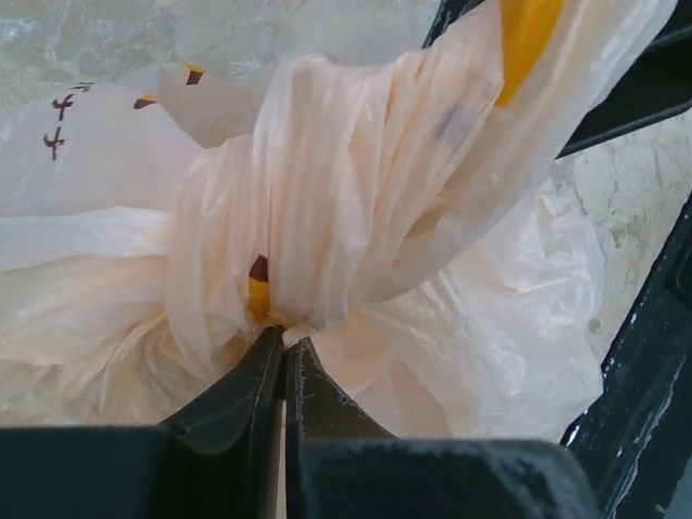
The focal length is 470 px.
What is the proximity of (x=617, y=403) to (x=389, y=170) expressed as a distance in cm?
38.5

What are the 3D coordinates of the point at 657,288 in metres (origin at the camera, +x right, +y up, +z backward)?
(0.268, -0.025, -0.417)

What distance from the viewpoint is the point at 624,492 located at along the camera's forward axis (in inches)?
14.84

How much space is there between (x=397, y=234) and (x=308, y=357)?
0.129 ft

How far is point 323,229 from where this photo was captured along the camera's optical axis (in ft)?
0.31

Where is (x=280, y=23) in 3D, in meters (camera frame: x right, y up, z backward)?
(-0.044, 0.158, -0.308)

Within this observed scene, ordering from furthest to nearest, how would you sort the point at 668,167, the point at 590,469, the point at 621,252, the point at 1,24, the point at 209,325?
the point at 668,167 → the point at 621,252 → the point at 590,469 → the point at 1,24 → the point at 209,325

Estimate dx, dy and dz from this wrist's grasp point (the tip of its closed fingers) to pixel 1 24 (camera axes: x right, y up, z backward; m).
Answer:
(-0.174, 0.157, -0.098)

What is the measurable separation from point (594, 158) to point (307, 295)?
383mm

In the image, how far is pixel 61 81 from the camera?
0.833 feet

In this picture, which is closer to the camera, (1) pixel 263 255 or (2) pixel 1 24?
(1) pixel 263 255

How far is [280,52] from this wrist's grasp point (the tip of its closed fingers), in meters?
0.23

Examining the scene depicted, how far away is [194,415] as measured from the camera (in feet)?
0.26

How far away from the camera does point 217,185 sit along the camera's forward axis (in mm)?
101

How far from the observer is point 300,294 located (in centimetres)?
10.3

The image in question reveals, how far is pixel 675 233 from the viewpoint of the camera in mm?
434

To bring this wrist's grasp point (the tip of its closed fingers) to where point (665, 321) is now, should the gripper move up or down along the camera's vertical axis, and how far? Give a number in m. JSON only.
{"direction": "down", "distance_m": 0.028}

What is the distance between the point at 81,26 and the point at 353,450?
1.032 ft

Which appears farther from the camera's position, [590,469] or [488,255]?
[590,469]

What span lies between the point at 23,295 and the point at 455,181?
0.346ft

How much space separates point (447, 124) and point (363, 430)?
0.06 meters

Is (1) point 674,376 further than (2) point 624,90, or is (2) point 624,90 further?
(1) point 674,376

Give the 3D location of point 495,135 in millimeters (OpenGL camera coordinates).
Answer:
(28, 23, -90)

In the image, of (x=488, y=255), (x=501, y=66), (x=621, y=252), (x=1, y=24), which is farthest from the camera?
(x=621, y=252)

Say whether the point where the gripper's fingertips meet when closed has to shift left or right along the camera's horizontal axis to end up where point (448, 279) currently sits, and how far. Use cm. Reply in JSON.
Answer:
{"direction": "right", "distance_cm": 4.8}

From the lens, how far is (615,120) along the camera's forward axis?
111mm

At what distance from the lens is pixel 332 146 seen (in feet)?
0.30
